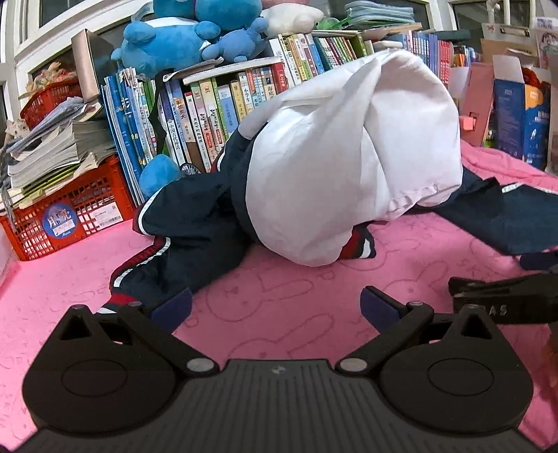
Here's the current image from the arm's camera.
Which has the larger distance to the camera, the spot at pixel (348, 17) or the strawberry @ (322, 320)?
I can't answer that: there isn't a strawberry in the photo.
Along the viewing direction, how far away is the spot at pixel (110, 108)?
About 36.6 centimeters.
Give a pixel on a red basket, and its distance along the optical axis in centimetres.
(66, 208), 39.6 centimeters
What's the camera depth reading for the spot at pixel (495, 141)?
It's about 45.0 centimeters away.
